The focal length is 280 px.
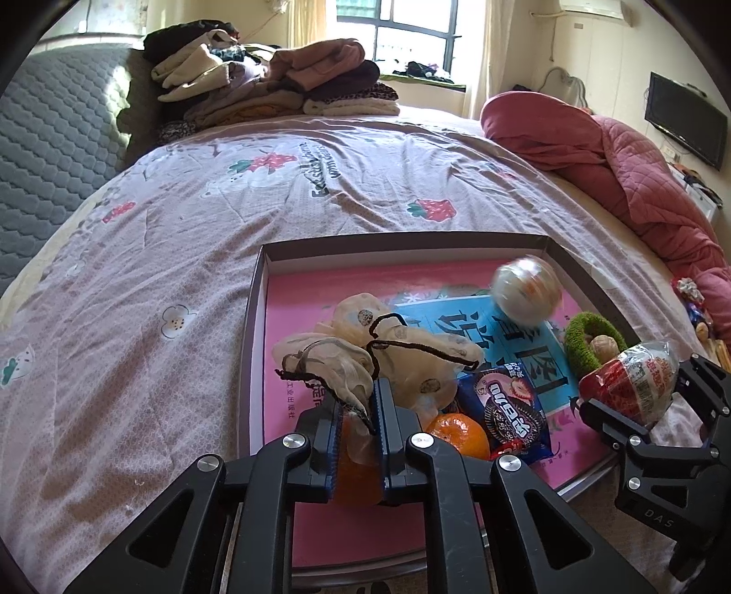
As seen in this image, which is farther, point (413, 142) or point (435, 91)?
point (435, 91)

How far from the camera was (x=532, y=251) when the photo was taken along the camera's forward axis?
26.6cm

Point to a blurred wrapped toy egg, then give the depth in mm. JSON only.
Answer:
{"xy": [526, 293], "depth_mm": 170}

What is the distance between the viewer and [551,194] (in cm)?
42.7

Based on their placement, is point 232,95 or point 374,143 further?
point 232,95

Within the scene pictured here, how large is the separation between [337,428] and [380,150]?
0.53 meters

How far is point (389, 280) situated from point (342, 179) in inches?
8.37

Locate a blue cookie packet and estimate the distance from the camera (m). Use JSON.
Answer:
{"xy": [507, 411], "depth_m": 0.122}

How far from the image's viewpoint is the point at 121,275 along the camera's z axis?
8.53 inches

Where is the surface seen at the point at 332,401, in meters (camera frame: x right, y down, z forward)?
(-0.010, 0.031, 0.096)

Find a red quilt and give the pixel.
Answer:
(617, 160)

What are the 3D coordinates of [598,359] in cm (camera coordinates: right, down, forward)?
(17.8, 3.5, 15.5)

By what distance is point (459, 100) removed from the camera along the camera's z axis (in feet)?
7.00

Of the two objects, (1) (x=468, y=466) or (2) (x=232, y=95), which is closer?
(1) (x=468, y=466)

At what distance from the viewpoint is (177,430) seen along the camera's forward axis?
131 mm

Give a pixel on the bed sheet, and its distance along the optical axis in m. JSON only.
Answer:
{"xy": [183, 256], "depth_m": 0.240}

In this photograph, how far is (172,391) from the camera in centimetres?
14.7

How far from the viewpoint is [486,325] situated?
0.20m

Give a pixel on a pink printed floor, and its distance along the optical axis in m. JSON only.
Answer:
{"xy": [283, 308], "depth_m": 0.205}

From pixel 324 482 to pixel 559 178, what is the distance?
872 mm

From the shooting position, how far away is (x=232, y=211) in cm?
29.8

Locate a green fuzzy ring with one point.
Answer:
(591, 330)

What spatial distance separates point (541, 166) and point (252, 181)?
2.409 ft
